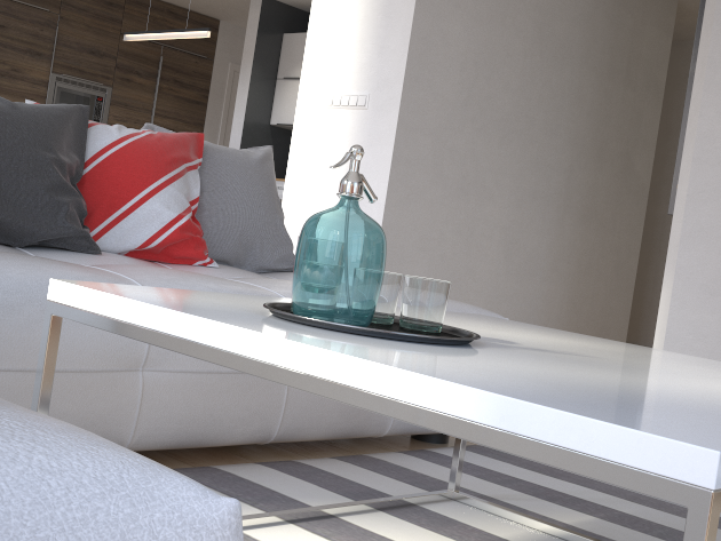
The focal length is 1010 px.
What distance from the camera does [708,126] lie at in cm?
448

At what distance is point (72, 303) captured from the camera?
1531 mm

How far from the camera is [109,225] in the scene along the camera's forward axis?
9.17 feet

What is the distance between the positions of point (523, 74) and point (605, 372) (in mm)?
4431

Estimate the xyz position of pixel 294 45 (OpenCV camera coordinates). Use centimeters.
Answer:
(-56, -192, 866)

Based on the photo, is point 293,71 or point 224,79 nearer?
point 293,71

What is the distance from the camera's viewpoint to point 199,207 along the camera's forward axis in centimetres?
310

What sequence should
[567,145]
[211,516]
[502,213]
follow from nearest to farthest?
[211,516], [502,213], [567,145]

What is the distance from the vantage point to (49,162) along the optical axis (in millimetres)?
2639

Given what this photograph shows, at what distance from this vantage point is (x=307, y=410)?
2.53 metres

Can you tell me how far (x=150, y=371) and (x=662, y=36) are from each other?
17.6 ft

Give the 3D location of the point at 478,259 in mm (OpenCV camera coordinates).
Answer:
(647, -63, 5513)

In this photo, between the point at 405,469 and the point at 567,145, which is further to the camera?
the point at 567,145

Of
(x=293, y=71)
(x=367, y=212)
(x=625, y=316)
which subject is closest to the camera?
(x=367, y=212)

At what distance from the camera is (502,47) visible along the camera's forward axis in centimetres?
543

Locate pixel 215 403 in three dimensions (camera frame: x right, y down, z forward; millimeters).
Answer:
(-325, 299, 2313)

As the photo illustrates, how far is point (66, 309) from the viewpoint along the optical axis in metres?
1.54

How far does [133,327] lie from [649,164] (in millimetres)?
5804

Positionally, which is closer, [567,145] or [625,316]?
[567,145]

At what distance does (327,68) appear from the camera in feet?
17.4

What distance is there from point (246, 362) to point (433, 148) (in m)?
3.98

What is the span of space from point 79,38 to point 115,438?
7427mm

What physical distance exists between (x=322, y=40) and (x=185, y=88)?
15.4ft
